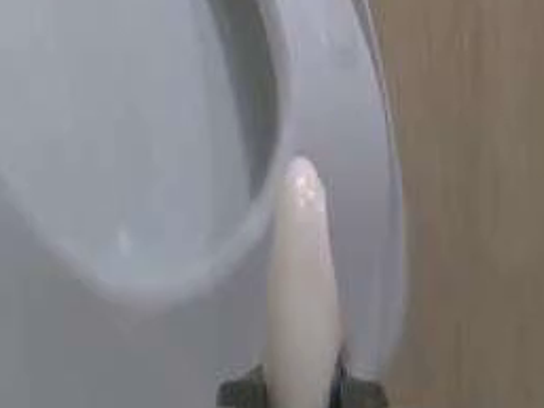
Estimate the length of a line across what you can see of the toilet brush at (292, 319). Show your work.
True size ~ 2.0 cm
Edges: (267, 319), (339, 319)
Apparent size = 339 - 267 = 72 px
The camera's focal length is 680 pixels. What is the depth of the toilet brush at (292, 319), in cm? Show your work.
Distance from the camera = focal length * true size / apparent size = 680 * 2.0 / 72 = 18.9 cm
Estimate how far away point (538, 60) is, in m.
0.690
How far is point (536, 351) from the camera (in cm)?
68.2
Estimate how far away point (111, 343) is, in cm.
32.9
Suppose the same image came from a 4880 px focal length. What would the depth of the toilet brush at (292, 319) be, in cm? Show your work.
Distance from the camera = focal length * true size / apparent size = 4880 * 2.0 / 72 = 135.6 cm
